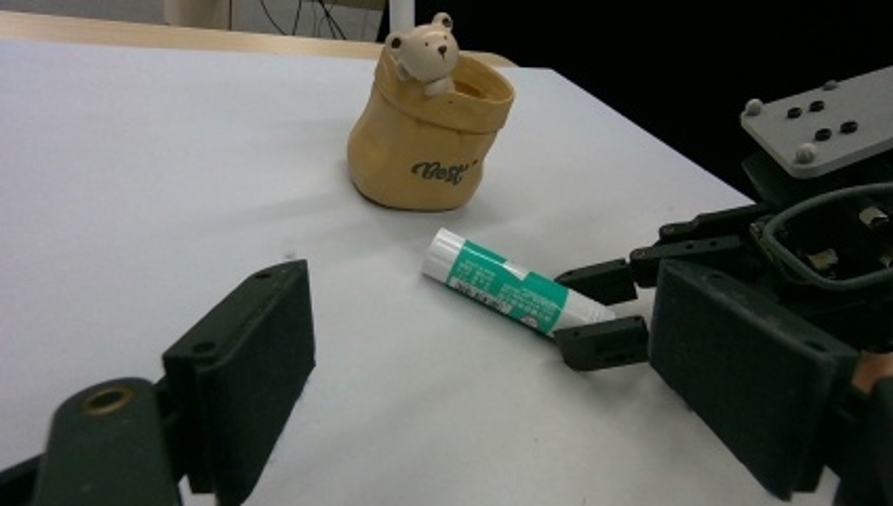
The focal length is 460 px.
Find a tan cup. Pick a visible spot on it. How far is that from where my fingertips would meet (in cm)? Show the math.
Where the fingertips would meet: at (485, 283), depth ≈ 11.4 cm
Tan cup: at (422, 138), depth ≈ 24.1 cm
Forward = object depth - fingertip depth = 24.1 - 11.4 = 12.7 cm
Right of the fingertips ≈ -2.2 cm
Down from the fingertips ≈ -6.8 cm
Straight-line distance = √(forward² + right² + down²) = √(12.7² + (-2.2)² + (-6.8)²) = 14.6 cm
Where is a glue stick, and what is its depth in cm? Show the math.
Pixel: (523, 294)
Opposite edges: (505, 314), (527, 271)
Apparent span = √((527 - 505)² + (314 - 271)²) = 48 px
Physical span ≈ 2.4 cm
Depth = focal length × physical span / apparent span = 460 × 2.4 / 48 = 23.0 cm
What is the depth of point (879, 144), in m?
0.15
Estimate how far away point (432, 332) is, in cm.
21.2
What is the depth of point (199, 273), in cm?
19.4
